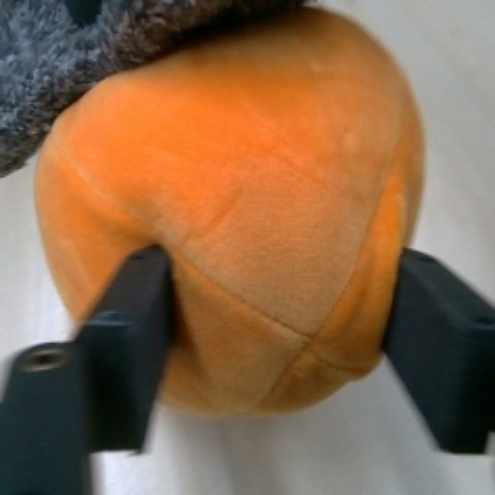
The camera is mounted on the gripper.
Up or down in the image: which way must the orange plush ball move to reach the grey fuzzy cloth at (21, 61)? up
quick depth q: does the orange plush ball need to go farther from the cam or closer to the cam to get to the grey fuzzy cloth at (21, 61)? farther
What horizontal direction, left or right, takes the grey fuzzy cloth at (21, 61) to the orange plush ball in this picture? right
